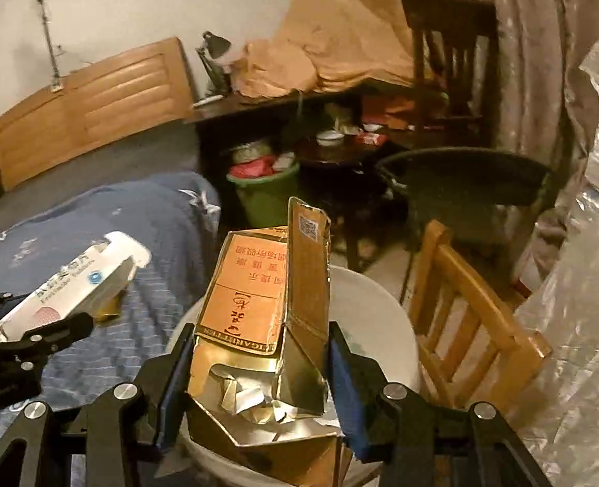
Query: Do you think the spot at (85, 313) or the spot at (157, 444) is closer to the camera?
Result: spot at (157, 444)
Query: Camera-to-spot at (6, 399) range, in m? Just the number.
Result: 0.094
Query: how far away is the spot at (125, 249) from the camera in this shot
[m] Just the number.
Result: 0.219
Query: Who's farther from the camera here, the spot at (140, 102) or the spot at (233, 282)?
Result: spot at (140, 102)
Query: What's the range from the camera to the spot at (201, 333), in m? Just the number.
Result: 0.106
